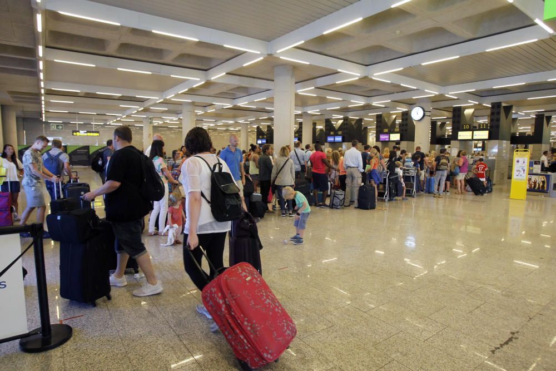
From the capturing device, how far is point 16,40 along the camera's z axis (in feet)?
28.1

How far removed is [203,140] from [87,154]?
30.6m

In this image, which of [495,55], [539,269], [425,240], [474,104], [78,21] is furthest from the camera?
[474,104]

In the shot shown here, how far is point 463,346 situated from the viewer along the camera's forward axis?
2.51 m

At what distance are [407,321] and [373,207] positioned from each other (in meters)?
6.08

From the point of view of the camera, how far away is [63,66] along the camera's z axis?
1191cm

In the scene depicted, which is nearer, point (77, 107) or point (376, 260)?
point (376, 260)

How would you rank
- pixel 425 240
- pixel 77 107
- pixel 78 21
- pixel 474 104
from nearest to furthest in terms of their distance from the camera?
pixel 425 240, pixel 78 21, pixel 474 104, pixel 77 107

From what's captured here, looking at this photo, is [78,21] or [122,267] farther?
[78,21]

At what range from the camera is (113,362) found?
228 cm

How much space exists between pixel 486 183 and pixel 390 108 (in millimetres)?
9693

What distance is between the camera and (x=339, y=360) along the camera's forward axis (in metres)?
2.32

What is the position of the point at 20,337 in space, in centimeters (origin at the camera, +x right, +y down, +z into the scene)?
(-189, 112, 243)

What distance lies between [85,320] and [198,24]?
7059 mm

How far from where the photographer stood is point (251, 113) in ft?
85.9

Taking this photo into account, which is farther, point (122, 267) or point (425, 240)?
point (425, 240)

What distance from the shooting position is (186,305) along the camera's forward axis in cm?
314

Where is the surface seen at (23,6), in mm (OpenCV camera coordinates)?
(-5030, -3529, 6551)

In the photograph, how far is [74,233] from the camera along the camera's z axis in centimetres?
282

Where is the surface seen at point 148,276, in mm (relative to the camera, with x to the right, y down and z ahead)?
(-1280, 899, 3266)

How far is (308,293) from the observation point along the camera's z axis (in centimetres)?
342

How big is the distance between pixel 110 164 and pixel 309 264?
2656 mm

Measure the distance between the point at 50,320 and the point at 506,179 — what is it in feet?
73.4
